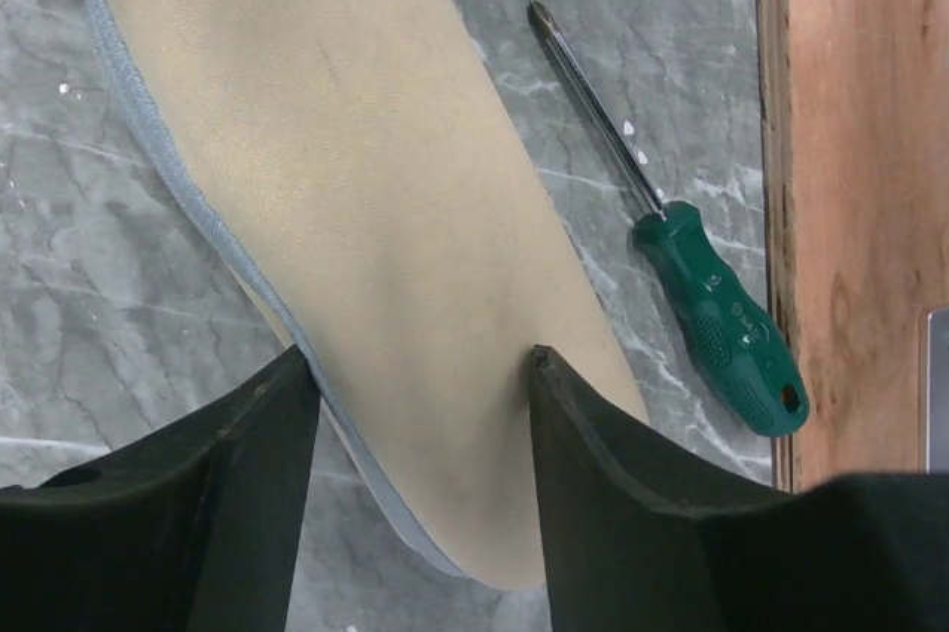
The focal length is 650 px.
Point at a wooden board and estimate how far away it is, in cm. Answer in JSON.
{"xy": [915, 11], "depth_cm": 21.7}
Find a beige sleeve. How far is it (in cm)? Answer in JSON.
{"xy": [302, 51], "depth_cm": 11.9}
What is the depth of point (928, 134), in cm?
22.7
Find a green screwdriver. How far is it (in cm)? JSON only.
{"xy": [740, 353], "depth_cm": 20.2}
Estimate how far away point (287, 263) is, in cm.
12.3
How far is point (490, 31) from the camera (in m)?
0.19
